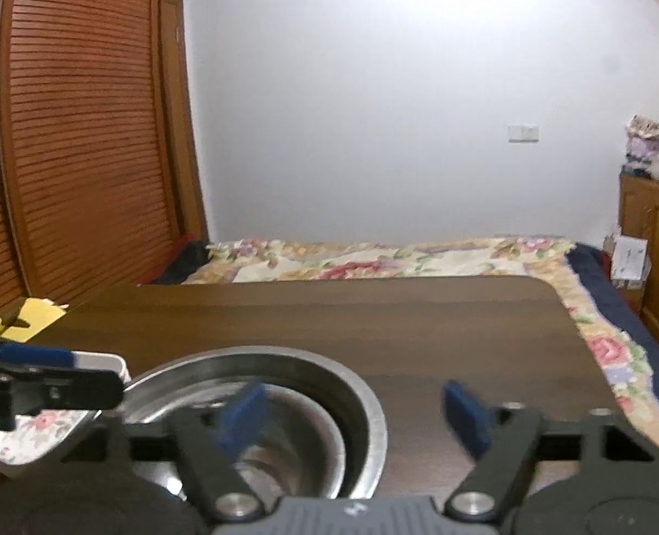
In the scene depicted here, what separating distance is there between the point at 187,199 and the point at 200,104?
2.054 ft

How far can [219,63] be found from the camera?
7.306 ft

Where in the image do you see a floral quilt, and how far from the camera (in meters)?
(382, 257), 1.446 meters

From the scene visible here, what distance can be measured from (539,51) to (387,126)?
3.172 ft

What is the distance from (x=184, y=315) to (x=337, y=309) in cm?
19.3

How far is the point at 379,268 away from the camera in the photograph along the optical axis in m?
1.35

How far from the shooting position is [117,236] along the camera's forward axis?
119.9 cm

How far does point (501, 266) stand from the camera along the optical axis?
1.23 metres

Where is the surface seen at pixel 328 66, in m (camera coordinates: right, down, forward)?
(-0.019, -1.134, 2.068)

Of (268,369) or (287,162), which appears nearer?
(268,369)

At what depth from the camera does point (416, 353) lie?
1.089ft

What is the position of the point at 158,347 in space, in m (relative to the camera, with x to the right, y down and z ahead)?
(-0.183, 0.082, 0.395)

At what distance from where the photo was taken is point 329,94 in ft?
6.95

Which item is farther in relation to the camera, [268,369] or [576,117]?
[576,117]

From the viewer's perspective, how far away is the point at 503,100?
6.141 feet

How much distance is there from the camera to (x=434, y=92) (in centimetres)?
196.4

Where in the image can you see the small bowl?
(301, 452)

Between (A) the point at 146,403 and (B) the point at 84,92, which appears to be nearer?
(A) the point at 146,403

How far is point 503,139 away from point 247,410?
2.19 metres
